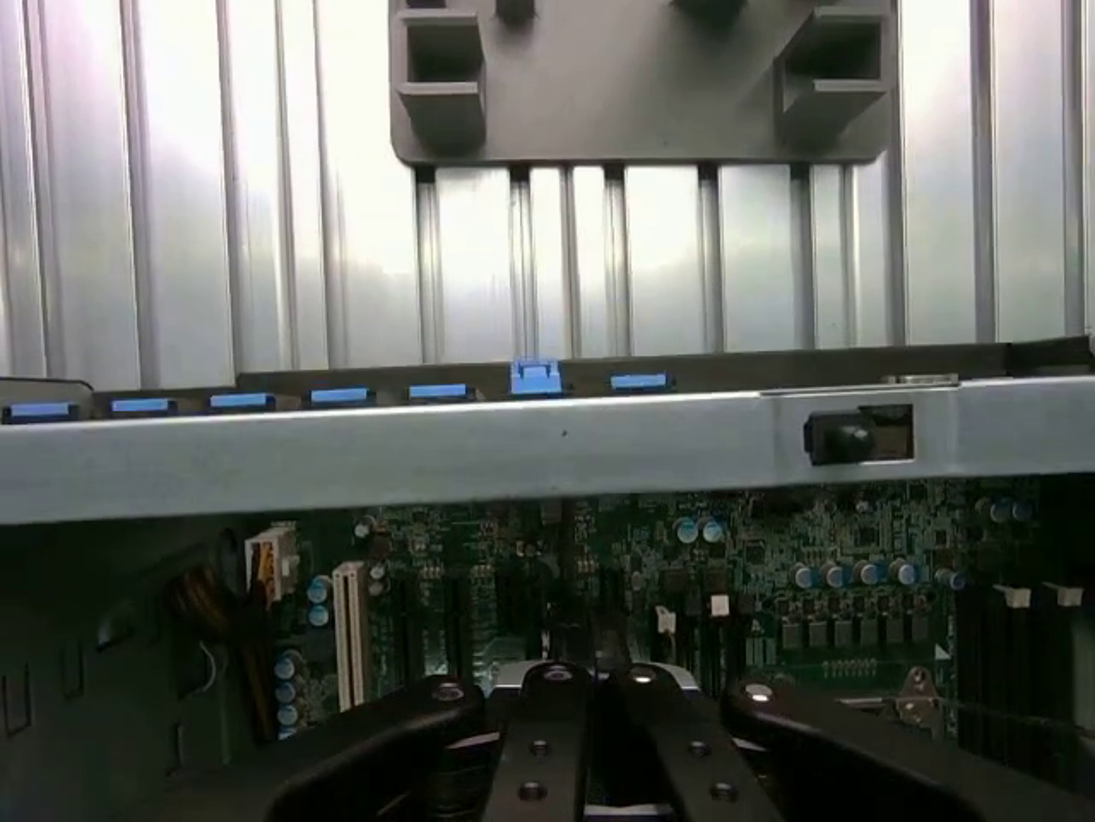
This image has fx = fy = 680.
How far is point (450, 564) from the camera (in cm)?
26.6
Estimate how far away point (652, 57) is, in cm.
27.7
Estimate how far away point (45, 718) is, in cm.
15.4
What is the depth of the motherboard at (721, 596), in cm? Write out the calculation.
Real span ≈ 28.9 cm
Edges: (277, 624), (1001, 579)
Apparent span = √((1001 − 277)² + (624 − 579)²) = 725 px
Distance = focal length × real span / apparent span = 680 × 28.9 / 725 = 27.1 cm
